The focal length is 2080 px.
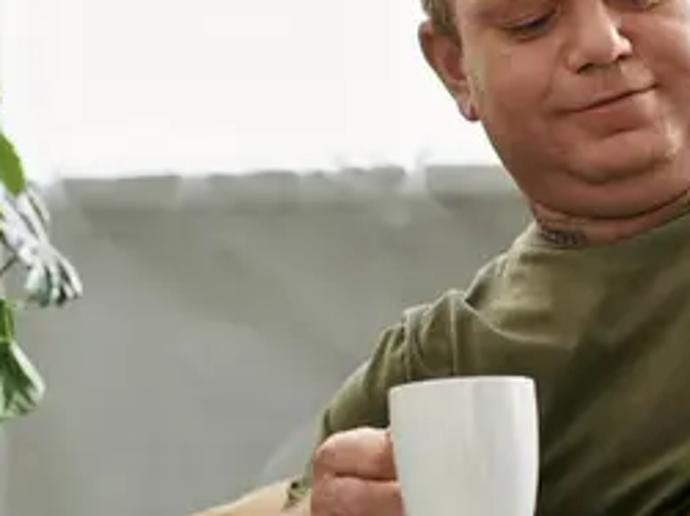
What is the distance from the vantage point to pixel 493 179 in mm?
1836

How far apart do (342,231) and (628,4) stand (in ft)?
1.78

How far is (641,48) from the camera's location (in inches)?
55.6

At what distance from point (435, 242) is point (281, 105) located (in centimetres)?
19

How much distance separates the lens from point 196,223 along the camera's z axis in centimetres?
194

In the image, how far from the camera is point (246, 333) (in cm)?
194

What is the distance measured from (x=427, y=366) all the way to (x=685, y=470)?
205 millimetres

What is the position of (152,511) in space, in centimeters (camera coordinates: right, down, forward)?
(-18, 24, 198)

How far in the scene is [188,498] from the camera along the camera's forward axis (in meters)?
1.97

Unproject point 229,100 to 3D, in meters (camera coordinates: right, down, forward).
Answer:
(-0.11, -0.15, 1.93)

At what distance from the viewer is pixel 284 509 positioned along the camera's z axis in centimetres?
148

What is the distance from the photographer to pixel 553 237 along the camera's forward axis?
150 centimetres

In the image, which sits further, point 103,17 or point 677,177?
point 103,17

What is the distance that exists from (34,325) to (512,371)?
681mm

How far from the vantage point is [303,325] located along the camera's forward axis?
1927mm

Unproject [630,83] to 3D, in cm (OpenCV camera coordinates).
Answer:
(19, -12, 141)

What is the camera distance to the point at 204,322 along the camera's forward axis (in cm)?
195

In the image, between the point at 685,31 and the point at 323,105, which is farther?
the point at 323,105

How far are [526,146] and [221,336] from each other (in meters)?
0.57

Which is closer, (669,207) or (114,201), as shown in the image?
(669,207)

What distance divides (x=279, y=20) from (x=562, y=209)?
53cm
